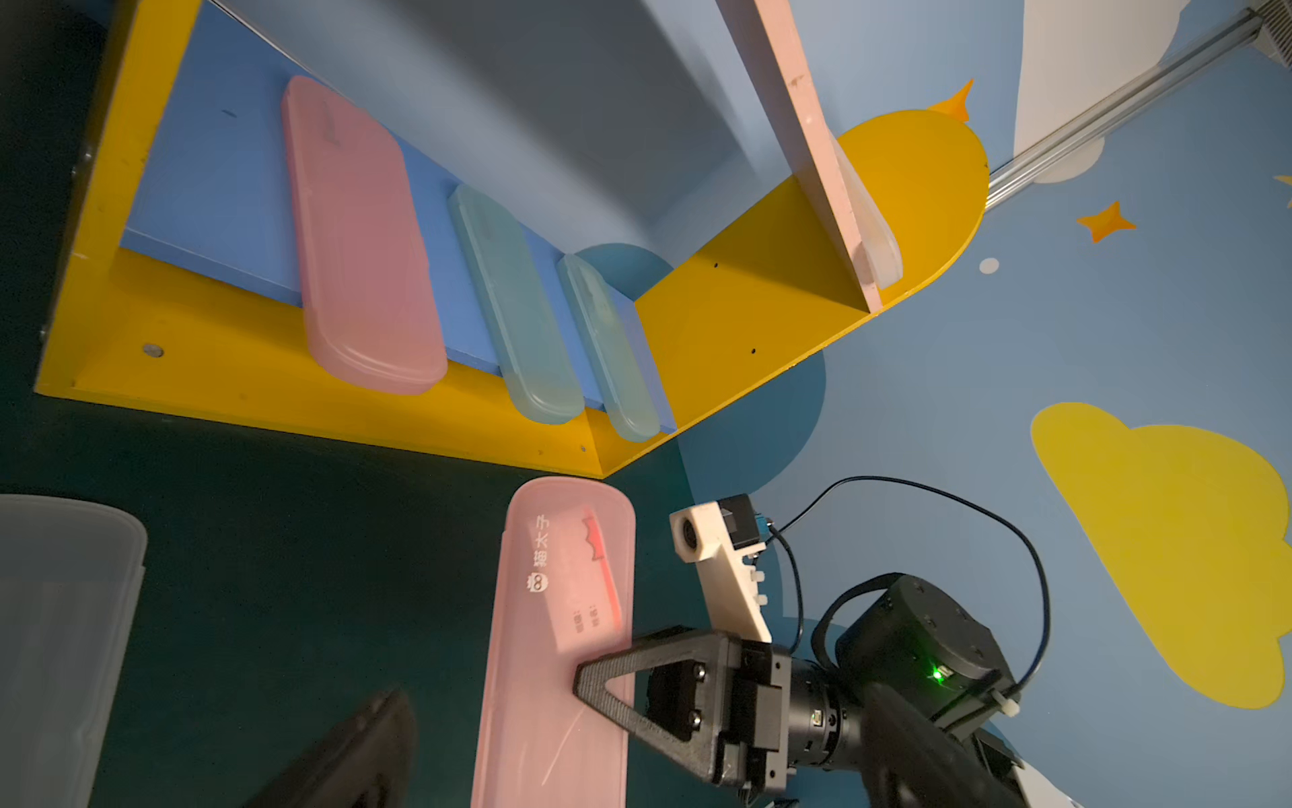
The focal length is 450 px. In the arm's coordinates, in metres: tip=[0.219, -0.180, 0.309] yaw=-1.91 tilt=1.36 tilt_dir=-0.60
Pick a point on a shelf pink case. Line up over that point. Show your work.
Shelf pink case: at (361, 236)
Where the gripper would land: below the image
Error right in the image ≈ -0.097 m
Error up in the image ≈ 0.241 m
Image right, in the arm's axes = (cos(yaw), sin(yaw)) = (cos(-1.91), sin(-1.91)) = (-0.333, -0.943)
Image up, in the arm's axes = (-sin(yaw), cos(yaw)) = (0.943, -0.333)
Move = error right × image right + error up × image up = -0.097 × (-0.333, -0.943) + 0.241 × (0.943, -0.333) = (0.260, 0.011) m
Target = tip + move = (0.219, -0.180) + (0.260, 0.011) = (0.479, -0.169) m
Distance to move = √(0.260² + 0.011²) = 0.260 m
Lined up to begin with (within 0.02 m)? 0.260 ≥ 0.02, so no
